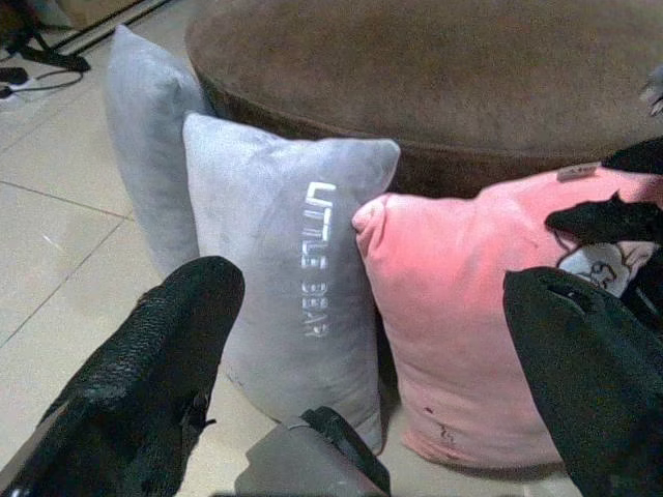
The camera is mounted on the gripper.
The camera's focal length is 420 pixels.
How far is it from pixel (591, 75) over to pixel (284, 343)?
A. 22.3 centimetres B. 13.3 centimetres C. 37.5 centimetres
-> C. 37.5 centimetres
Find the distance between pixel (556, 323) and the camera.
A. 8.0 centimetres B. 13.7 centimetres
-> A. 8.0 centimetres
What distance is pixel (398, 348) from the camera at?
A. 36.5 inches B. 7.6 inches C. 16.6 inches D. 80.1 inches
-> C. 16.6 inches
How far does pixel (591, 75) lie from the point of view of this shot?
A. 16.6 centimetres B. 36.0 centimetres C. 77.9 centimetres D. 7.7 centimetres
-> B. 36.0 centimetres
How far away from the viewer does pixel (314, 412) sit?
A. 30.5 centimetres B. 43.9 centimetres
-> A. 30.5 centimetres
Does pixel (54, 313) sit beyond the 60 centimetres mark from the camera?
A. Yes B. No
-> A. Yes
